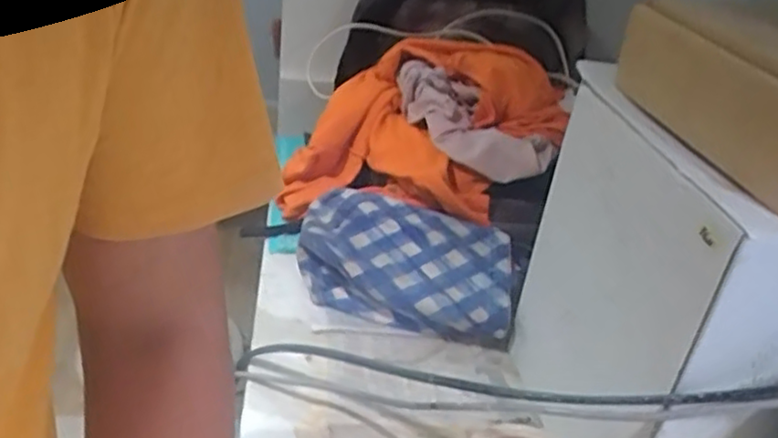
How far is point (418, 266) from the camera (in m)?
0.722
